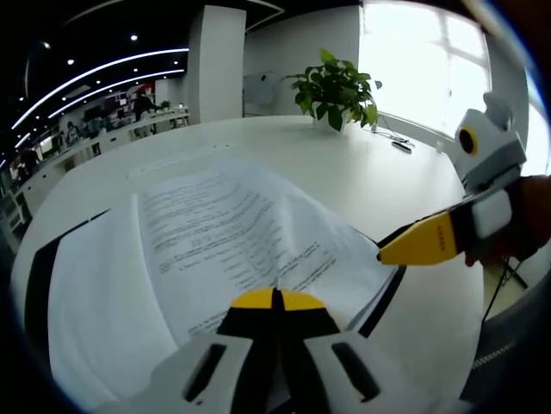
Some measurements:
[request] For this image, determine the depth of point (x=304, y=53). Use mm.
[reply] 2053 mm
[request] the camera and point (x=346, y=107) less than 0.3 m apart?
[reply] No
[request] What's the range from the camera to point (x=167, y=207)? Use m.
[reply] 0.194 m
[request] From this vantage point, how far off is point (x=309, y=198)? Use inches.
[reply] 8.8 in
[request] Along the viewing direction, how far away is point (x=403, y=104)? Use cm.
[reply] 148.8 cm
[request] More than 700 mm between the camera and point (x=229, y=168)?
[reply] No
